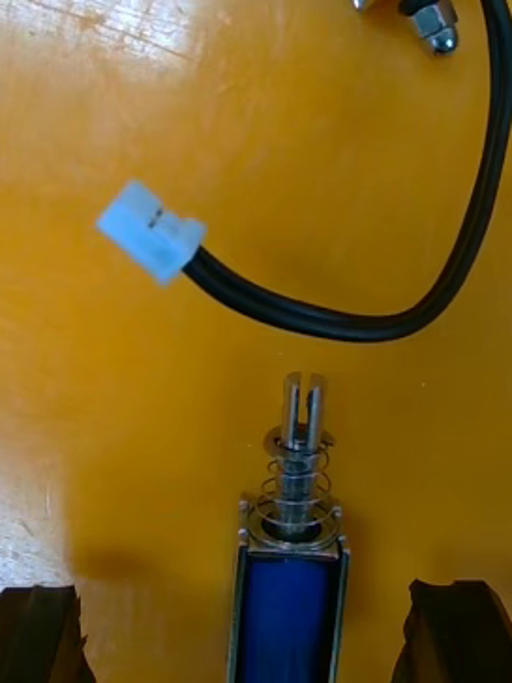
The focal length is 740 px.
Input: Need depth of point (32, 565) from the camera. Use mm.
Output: approximately 117 millimeters
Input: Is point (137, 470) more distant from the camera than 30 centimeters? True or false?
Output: false
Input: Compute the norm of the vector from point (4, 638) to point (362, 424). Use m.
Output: approximately 0.055 meters
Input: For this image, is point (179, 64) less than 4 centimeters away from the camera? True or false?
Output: false
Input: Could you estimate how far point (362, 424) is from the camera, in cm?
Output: approximately 11.0 centimeters
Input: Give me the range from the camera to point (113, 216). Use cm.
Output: approximately 6.3 centimeters
